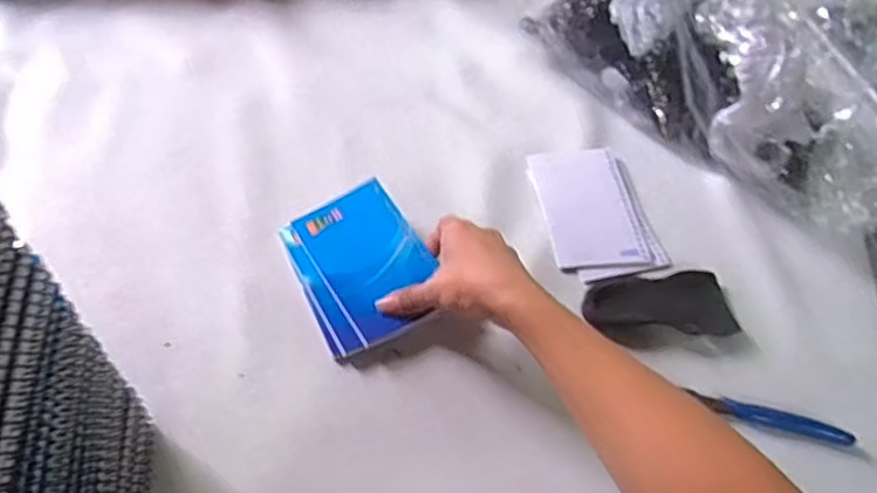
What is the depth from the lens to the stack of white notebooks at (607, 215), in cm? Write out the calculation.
Edges: (577, 150), (616, 274)
Actual span parallel to the image plane ≈ 11.6 cm
Span in pixels = √((616 - 577)² + (274 - 150)²) = 130 px
Focal length ≈ 690 px
Distance from the camera = focal length · actual span / span in pixels = 690 · 11.6 / 130 = 61.6 cm
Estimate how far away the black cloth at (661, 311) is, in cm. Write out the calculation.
Edges: (581, 313), (729, 302)
Actual span parallel to the image plane ≈ 11.8 cm
Span in pixels = √((729 - 581)² + (313 - 302)²) = 148 px
Distance from the camera = focal length · actual span / span in pixels = 690 · 11.8 / 148 = 55.0 cm
